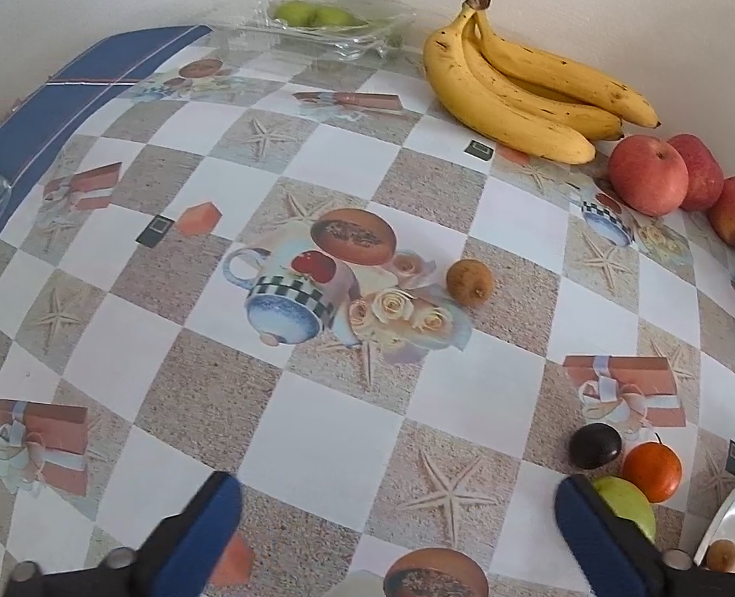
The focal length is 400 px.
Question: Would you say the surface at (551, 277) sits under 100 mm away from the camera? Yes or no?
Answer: No

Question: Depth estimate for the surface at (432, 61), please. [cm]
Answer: I'd say 28.9 cm.

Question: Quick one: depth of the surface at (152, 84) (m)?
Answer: The depth is 0.335 m.

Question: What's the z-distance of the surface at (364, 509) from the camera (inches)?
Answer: The camera is 6.5 in from the surface at (364, 509).

